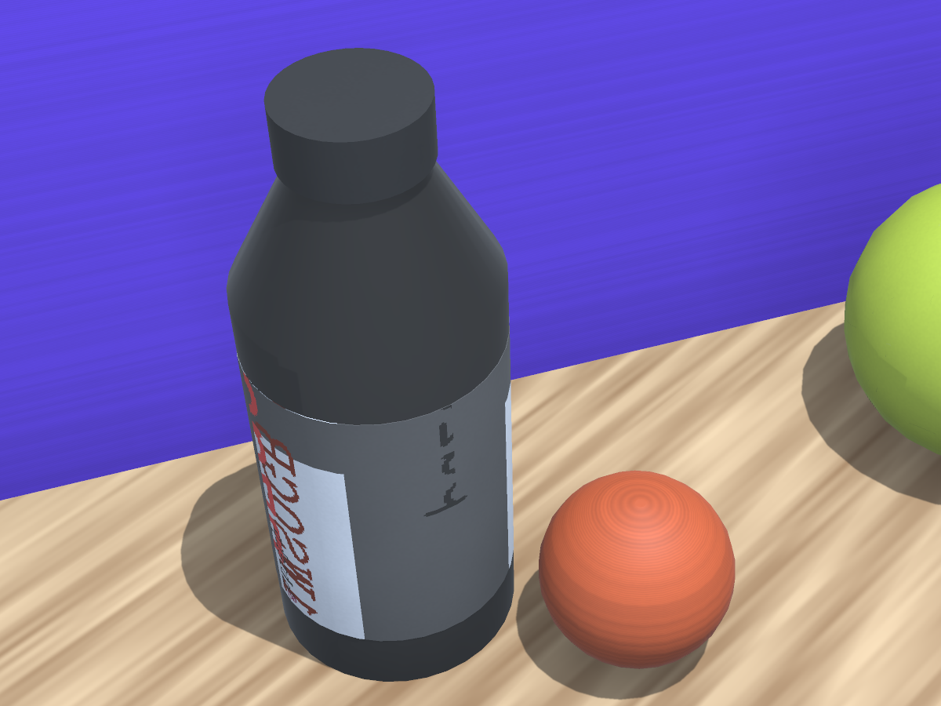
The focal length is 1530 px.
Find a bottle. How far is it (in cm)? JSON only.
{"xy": [376, 375], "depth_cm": 27.8}
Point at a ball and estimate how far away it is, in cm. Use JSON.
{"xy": [637, 569], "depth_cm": 31.4}
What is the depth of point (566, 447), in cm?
39.2
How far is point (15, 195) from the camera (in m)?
0.329
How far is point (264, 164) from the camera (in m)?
0.343
